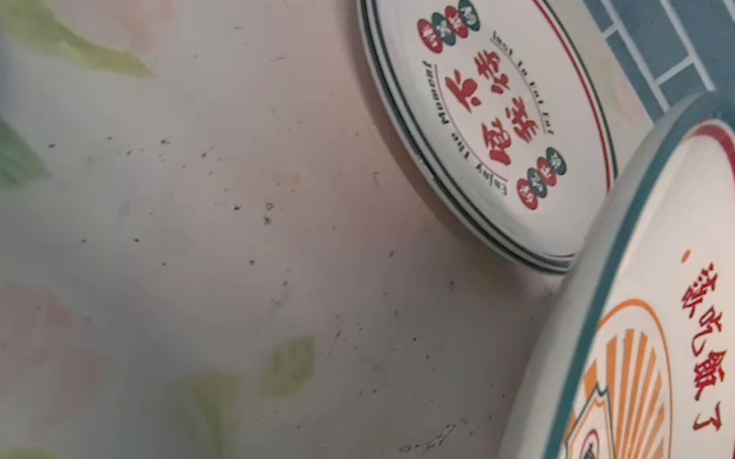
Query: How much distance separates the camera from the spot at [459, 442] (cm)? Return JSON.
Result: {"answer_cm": 25.5}
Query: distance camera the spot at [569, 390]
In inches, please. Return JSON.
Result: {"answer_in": 2.6}
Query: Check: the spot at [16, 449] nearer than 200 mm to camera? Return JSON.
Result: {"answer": true}
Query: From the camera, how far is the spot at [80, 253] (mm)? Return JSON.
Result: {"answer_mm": 202}
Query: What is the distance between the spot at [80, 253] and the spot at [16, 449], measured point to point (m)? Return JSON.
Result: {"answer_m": 0.059}
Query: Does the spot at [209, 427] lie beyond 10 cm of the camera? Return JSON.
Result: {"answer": true}
